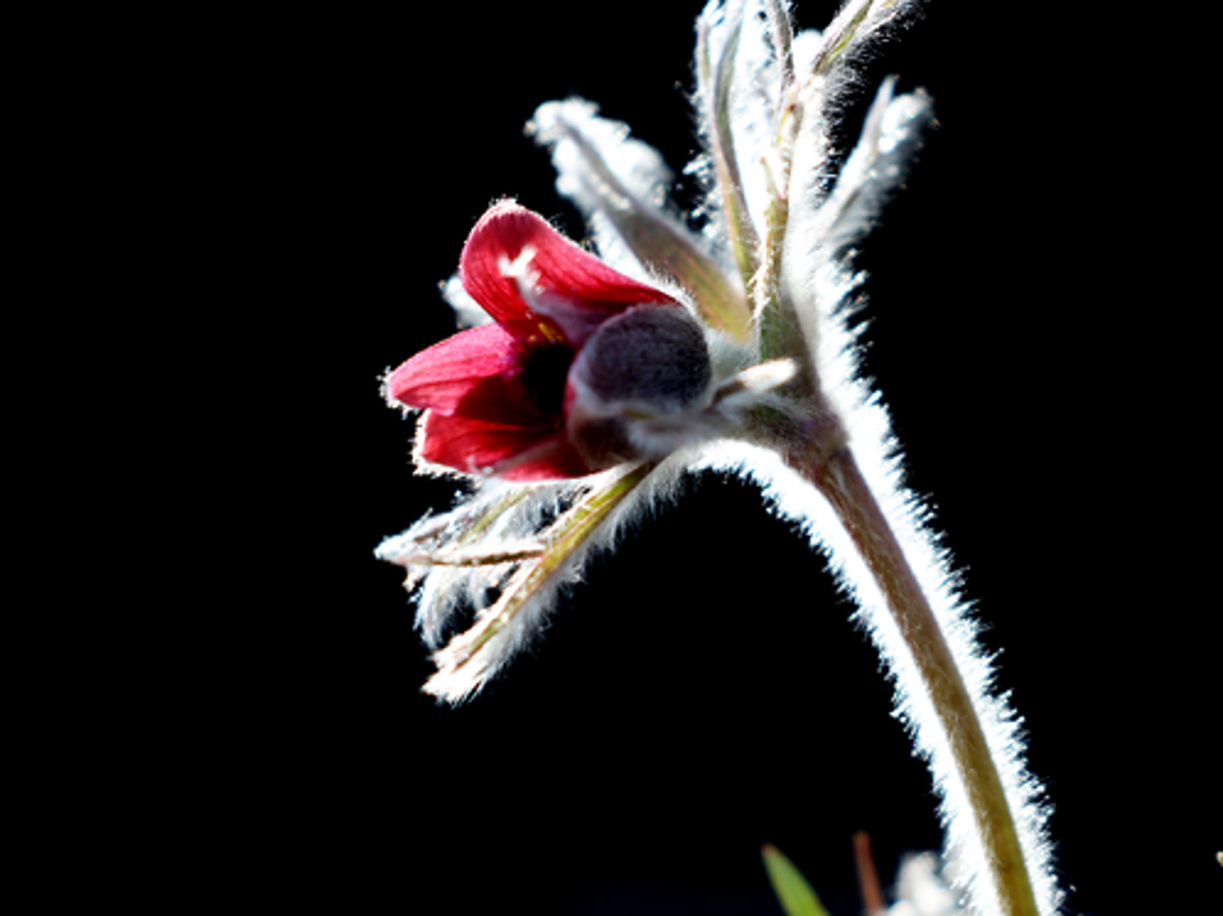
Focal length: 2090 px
the red petal at pixel (543, 276) distance from lens:
19.4 cm
true distance the pasque flower at pixel (774, 418) to the red flower at pixel (551, 362):
2.2 cm
direct distance the spot at (961, 769)–the red petal at pixel (543, 276):
5.9 cm
the spot at (1003, 828) distance from the green stem at pixel (993, 850):
0.2 cm
